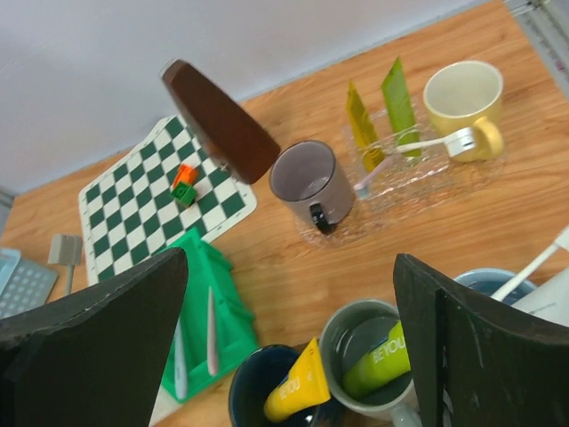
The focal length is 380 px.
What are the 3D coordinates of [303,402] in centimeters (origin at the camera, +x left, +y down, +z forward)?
(-1.6, 15.3, 30.8)

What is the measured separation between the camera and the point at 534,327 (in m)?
0.072

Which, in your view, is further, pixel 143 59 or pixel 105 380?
pixel 143 59

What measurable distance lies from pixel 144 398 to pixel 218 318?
0.389 metres

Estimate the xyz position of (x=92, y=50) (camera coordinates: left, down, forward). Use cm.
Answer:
(32.5, -27.8, 66.0)

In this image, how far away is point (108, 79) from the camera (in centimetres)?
71.1

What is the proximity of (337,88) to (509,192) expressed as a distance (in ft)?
1.080

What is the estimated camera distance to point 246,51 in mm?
673

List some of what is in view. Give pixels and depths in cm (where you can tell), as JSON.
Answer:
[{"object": "pale yellow mug", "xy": [462, 93], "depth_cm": 43.6}, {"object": "grey mug", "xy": [313, 182]}, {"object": "toothbrush", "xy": [415, 147], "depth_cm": 41.5}, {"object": "clear tray", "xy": [433, 178]}]

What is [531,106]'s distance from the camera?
0.471 meters

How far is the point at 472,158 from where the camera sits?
460 millimetres

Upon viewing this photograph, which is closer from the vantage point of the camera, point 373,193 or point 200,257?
point 373,193

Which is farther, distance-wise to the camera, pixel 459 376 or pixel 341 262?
pixel 341 262

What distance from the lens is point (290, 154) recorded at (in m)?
0.499

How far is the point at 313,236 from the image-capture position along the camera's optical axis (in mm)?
526

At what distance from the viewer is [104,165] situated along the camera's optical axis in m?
0.844

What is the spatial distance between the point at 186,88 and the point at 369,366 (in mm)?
403

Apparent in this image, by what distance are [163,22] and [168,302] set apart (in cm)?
62.1
